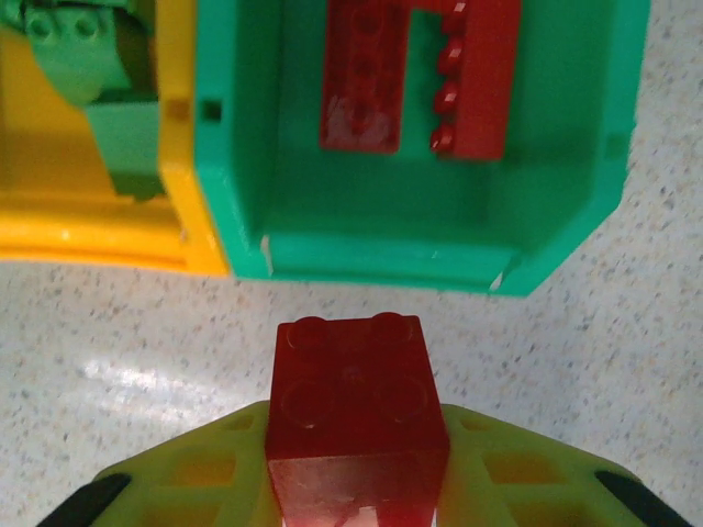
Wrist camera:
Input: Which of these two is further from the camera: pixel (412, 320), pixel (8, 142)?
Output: Pixel (8, 142)
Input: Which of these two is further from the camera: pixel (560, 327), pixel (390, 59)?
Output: Pixel (560, 327)
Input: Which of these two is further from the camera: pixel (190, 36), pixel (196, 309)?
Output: Pixel (196, 309)
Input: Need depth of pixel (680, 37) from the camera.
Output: Approximately 7.4 inches
